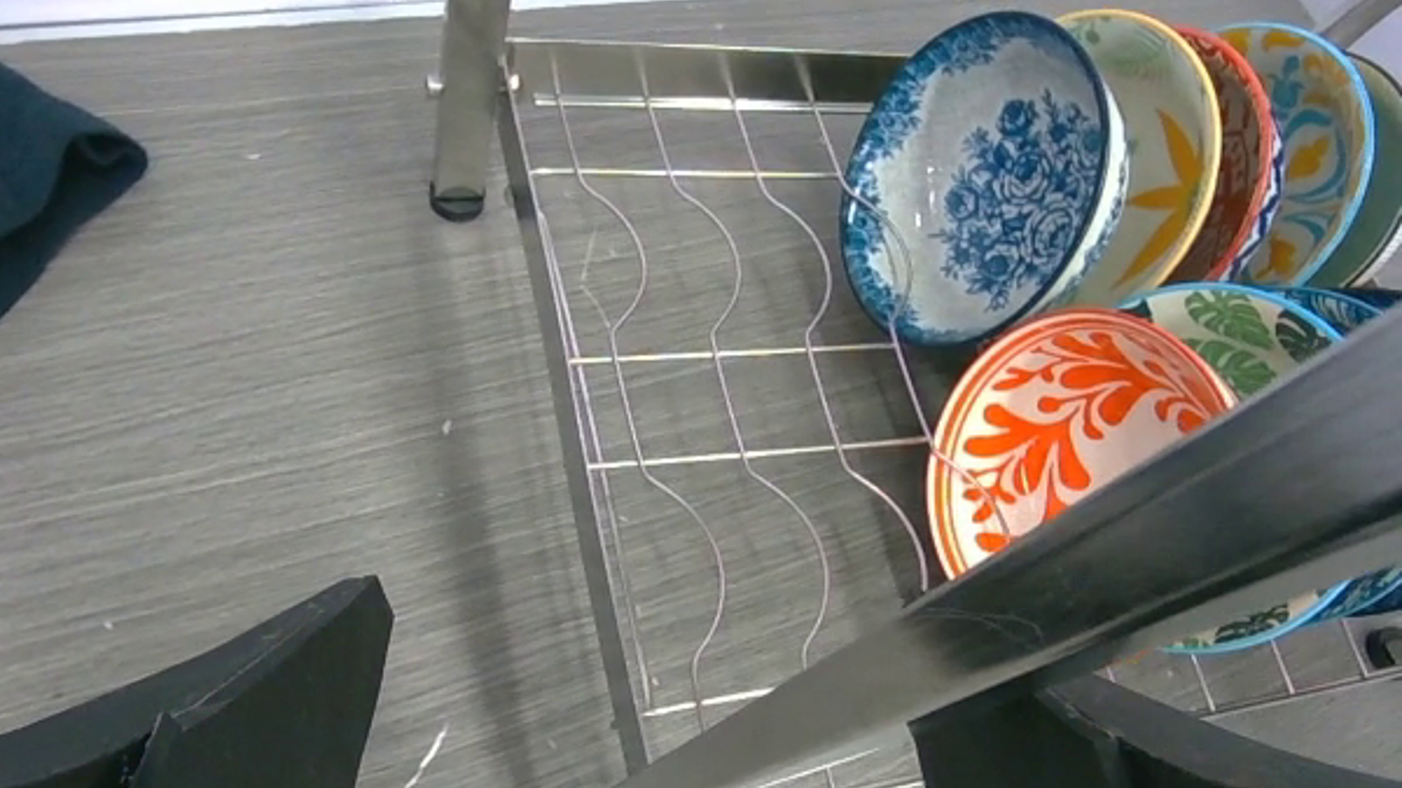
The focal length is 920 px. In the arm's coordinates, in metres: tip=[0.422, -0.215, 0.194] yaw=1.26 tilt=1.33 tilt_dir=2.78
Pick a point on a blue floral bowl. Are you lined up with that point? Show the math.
Blue floral bowl: at (989, 157)
Going straight down, the gripper lands at: (524, 774)
Gap right in the image ~ 0.161 m
Gap up in the image ~ 0.234 m
Image right, in the arm's axes = (cos(yaw), sin(yaw)) = (cos(1.26), sin(1.26)) = (0.306, 0.952)
Image up, in the arm's axes = (-sin(yaw), cos(yaw)) = (-0.952, 0.306)
Move = gap right * image right + gap up * image up = 0.161 * (0.306, 0.952) + 0.234 * (-0.952, 0.306) = (-0.174, 0.225) m
New position = tip + move = (0.422, -0.215) + (-0.174, 0.225) = (0.248, 0.010) m
Distance to move = sqrt((-0.174)**2 + 0.225**2) = 0.284 m
Lined up (within 0.02 m)? 0.284 >= 0.02, so no
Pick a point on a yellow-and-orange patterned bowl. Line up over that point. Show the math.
Yellow-and-orange patterned bowl: at (1160, 85)
Going straight down, the gripper lands at: (524, 774)
Gap right in the image ~ 0.198 m
Gap up in the image ~ 0.230 m
Image right, in the arm's axes = (cos(yaw), sin(yaw)) = (cos(1.26), sin(1.26)) = (0.306, 0.952)
Image up, in the arm's axes = (-sin(yaw), cos(yaw)) = (-0.952, 0.306)
Move = gap right * image right + gap up * image up = 0.198 * (0.306, 0.952) + 0.230 * (-0.952, 0.306) = (-0.158, 0.259) m
New position = tip + move = (0.422, -0.215) + (-0.158, 0.259) = (0.264, 0.044) m
Distance to move = sqrt((-0.158)**2 + 0.259**2) = 0.303 m
Already lined up (within 0.02 m)? 0.303 >= 0.02, so no
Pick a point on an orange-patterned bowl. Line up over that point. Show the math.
Orange-patterned bowl: at (1083, 391)
Going straight down, the gripper lands at: (524, 774)
Gap right in the image ~ 0.181 m
Gap up in the image ~ 0.129 m
Image right, in the arm's axes = (cos(yaw), sin(yaw)) = (cos(1.26), sin(1.26)) = (0.306, 0.952)
Image up, in the arm's axes = (-sin(yaw), cos(yaw)) = (-0.952, 0.306)
Move = gap right * image right + gap up * image up = 0.181 * (0.306, 0.952) + 0.129 * (-0.952, 0.306) = (-0.067, 0.212) m
New position = tip + move = (0.422, -0.215) + (-0.067, 0.212) = (0.355, -0.003) m
Distance to move = sqrt((-0.067)**2 + 0.212**2) = 0.222 m
Already lined up (within 0.02 m)? 0.222 >= 0.02, so no
